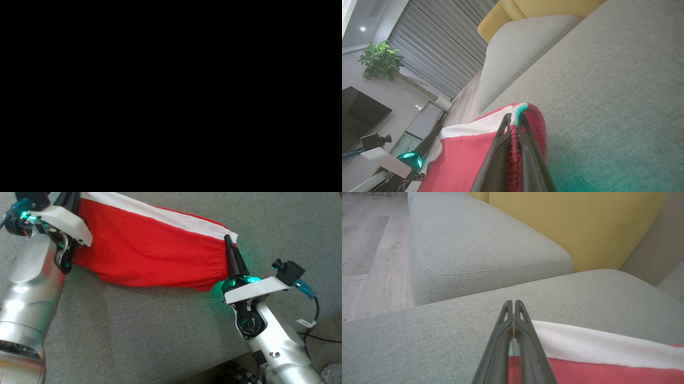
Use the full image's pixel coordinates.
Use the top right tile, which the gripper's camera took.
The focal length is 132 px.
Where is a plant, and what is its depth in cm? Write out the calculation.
Position in the image: (379, 61)
Edge pixels: (368, 79), (391, 48)
Apparent span = sqrt((391 - 368)^2 + (79 - 48)^2) = 39 px
Real span ≈ 75.2 cm
Distance = focal length * real span / apparent span = 132 * 75.2 / 39 = 254.5 cm
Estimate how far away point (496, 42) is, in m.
1.275
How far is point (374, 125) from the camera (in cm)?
194.5
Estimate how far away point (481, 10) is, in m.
2.919
